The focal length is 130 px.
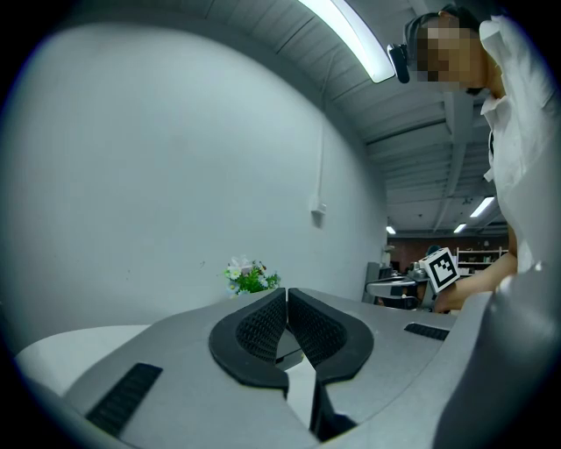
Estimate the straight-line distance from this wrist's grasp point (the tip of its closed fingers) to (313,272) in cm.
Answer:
67.8

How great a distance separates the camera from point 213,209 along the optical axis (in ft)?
1.42

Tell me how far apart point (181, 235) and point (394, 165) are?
265.6 cm

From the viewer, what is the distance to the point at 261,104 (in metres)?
0.55

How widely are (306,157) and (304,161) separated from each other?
1.47 inches

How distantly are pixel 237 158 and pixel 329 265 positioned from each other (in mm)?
795

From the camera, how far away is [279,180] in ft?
1.99

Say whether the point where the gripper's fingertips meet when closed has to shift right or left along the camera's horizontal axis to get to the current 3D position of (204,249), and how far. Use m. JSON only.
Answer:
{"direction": "left", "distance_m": 0.278}

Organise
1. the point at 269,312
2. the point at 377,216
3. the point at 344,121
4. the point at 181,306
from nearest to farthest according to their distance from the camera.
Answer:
1. the point at 269,312
2. the point at 181,306
3. the point at 344,121
4. the point at 377,216

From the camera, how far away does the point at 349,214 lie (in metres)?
1.01

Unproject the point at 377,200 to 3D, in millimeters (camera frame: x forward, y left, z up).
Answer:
(1580, -1262, 314)

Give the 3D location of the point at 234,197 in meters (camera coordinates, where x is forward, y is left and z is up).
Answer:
(0.479, 0.188, 0.097)

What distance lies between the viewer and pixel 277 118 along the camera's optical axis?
612mm

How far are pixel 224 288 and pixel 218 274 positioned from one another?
0.06 meters

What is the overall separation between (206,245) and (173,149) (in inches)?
13.97

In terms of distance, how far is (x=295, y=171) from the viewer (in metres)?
0.67

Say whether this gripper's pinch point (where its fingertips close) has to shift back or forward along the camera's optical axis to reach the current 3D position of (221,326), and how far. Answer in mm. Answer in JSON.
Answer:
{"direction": "back", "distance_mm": 56}

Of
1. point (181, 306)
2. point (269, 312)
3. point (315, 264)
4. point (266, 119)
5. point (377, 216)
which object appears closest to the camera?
point (269, 312)

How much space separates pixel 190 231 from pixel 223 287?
232 millimetres

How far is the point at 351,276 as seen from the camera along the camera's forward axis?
1.04 metres

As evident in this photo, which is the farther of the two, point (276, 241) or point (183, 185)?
point (276, 241)

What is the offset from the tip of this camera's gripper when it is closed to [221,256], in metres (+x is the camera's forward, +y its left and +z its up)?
(0.331, 0.232, -0.065)

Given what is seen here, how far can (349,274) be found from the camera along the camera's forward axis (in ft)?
3.30

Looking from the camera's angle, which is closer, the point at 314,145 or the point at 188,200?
the point at 188,200

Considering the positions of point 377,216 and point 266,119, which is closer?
point 266,119

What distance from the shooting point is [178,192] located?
1.181 ft

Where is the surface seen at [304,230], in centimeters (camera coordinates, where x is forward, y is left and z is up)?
(69.6, -10.7, -3.6)
